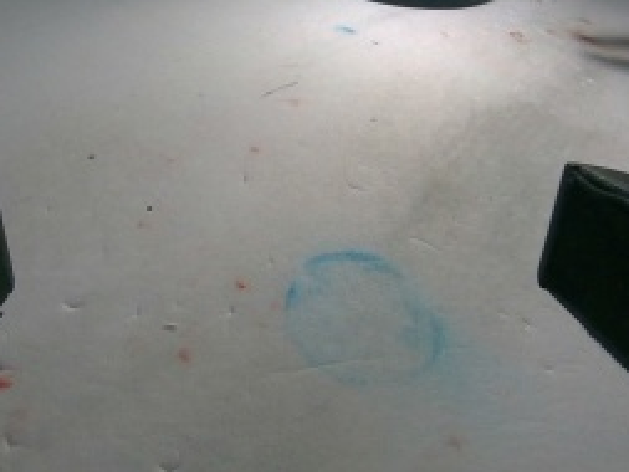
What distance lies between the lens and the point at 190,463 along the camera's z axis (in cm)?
12.4

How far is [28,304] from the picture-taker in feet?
0.482

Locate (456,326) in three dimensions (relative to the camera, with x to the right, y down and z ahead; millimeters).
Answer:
(41, 27, 166)

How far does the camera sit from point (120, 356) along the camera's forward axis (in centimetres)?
14.0

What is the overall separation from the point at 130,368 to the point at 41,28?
22.5 centimetres

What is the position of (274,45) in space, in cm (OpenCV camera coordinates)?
(-2.2, -10.4, 29.2)

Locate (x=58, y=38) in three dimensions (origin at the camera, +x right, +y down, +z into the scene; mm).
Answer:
(-136, -105, 268)

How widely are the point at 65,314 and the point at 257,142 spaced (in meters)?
0.107

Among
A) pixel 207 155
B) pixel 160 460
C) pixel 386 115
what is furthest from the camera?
pixel 386 115

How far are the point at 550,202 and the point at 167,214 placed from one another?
5.73 inches

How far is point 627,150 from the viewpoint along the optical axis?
0.842 ft

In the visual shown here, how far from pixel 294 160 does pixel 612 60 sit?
225 mm

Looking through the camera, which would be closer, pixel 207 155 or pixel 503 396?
pixel 503 396

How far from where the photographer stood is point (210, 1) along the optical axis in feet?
1.082

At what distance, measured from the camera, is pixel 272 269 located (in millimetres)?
172

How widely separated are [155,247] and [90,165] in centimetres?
5.2

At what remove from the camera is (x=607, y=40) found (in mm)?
352

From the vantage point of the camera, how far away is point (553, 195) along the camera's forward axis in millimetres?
223

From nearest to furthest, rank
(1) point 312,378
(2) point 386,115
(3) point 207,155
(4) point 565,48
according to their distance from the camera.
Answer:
(1) point 312,378 → (3) point 207,155 → (2) point 386,115 → (4) point 565,48

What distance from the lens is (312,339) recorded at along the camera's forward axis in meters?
0.155

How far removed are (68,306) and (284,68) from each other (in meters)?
0.173

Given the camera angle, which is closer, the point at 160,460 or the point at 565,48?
the point at 160,460
